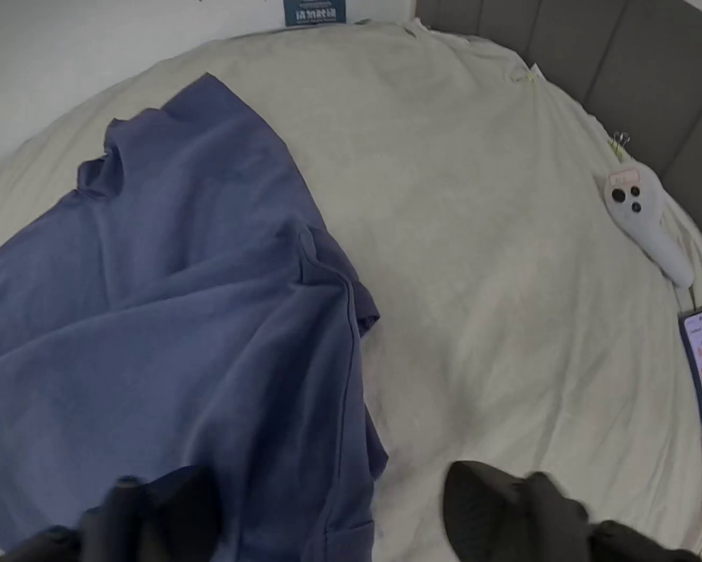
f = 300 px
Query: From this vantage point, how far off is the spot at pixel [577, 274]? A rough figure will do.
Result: ~178 mm
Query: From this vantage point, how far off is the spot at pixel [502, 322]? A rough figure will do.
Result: ~158 mm
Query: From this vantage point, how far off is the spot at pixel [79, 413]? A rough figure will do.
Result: ~151 mm
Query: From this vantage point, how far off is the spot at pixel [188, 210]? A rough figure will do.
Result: ~190 mm
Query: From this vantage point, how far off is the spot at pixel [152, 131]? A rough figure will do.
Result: ~225 mm
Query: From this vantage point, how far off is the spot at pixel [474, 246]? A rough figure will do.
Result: ~184 mm
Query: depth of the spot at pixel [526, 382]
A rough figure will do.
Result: ~140 mm
